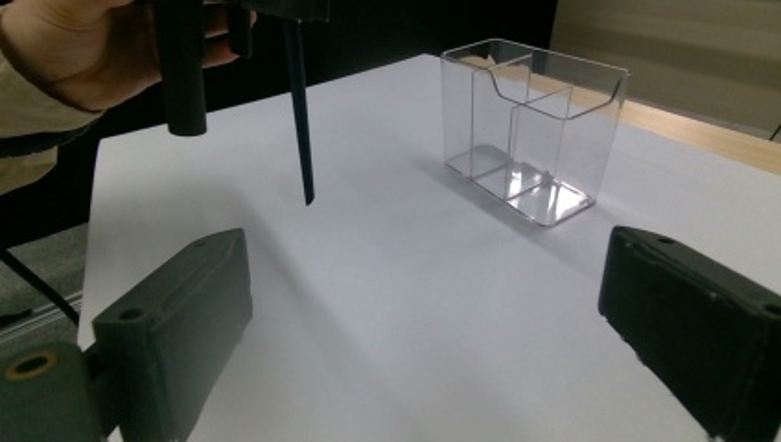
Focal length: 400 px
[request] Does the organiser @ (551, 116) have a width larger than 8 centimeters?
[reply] yes
